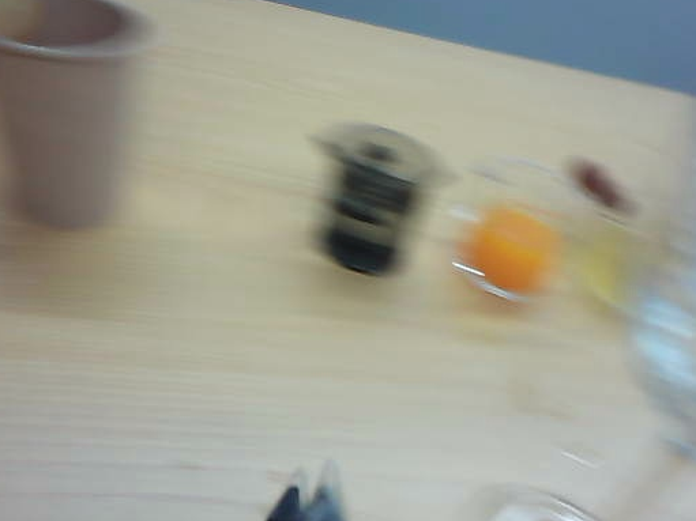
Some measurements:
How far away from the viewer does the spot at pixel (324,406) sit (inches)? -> 10.2 in.
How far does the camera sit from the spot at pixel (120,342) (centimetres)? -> Roughly 25.8 cm.
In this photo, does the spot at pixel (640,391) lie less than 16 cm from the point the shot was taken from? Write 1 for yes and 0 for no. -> 0
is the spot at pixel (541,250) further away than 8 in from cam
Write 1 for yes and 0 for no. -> 1
